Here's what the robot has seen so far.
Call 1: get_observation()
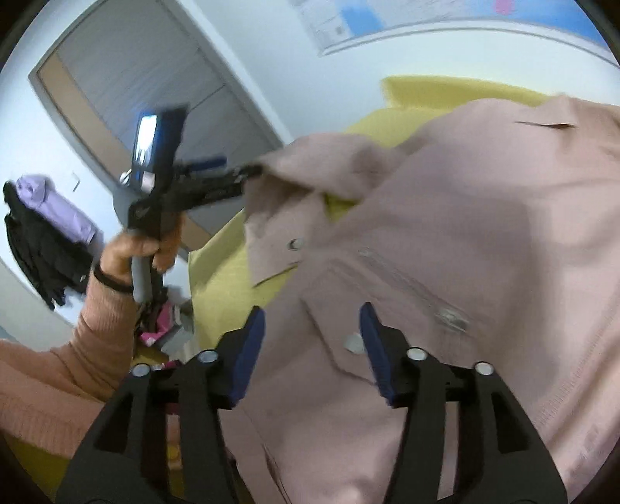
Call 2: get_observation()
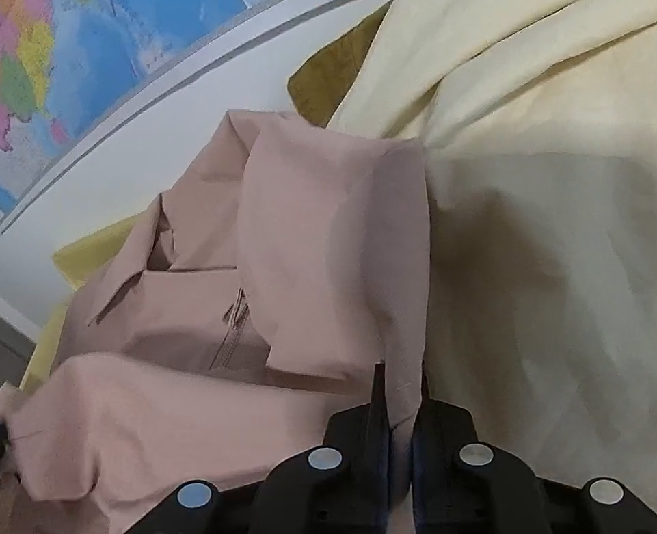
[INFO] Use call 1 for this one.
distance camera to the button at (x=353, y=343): 20.9 centimetres
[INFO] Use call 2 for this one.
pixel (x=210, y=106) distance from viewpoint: 27.2 centimetres
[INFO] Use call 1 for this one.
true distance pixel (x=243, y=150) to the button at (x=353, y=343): 131.7 centimetres
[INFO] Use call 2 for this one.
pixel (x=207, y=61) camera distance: 23.9 centimetres
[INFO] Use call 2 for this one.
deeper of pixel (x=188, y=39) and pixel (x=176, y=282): Pixel (x=176, y=282)
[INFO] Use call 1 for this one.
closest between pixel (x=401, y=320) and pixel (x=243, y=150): Pixel (x=401, y=320)
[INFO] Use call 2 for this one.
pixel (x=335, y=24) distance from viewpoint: 19.9 centimetres
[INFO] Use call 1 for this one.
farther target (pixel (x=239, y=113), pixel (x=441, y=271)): Pixel (x=239, y=113)
